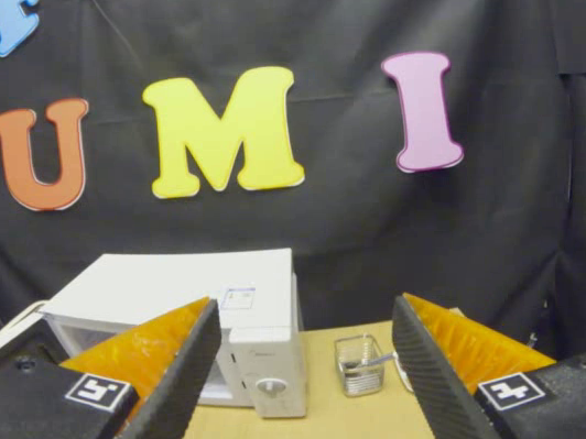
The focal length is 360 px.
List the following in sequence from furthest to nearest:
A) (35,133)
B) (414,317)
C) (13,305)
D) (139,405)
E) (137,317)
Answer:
(13,305)
(35,133)
(137,317)
(414,317)
(139,405)

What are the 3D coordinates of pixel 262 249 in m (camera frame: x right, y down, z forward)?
(-0.073, 0.084, 0.857)

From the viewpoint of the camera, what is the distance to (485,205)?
82.7 cm

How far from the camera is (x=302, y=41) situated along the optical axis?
71.0cm

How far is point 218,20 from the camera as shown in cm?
67.7

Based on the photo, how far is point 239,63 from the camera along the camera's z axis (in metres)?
0.721

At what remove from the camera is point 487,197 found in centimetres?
82.0

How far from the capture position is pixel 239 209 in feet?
2.691

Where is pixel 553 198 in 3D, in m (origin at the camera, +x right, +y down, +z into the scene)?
(0.740, -0.034, 0.806)

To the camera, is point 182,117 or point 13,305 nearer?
point 182,117

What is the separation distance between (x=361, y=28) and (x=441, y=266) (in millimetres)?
718

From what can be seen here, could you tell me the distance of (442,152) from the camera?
783mm

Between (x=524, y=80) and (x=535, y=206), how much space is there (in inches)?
15.36

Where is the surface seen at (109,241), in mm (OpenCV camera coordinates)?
(-471, 80, 826)

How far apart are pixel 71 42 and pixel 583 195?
56.59 inches

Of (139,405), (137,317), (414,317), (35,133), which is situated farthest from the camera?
(35,133)

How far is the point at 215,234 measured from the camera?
834mm

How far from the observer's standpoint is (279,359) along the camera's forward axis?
1.465ft

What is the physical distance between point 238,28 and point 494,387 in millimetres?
842

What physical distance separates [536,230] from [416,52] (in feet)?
2.162

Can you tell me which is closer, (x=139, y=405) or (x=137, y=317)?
(x=139, y=405)

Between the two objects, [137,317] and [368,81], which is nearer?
[137,317]

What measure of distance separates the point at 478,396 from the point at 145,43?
2.860 ft
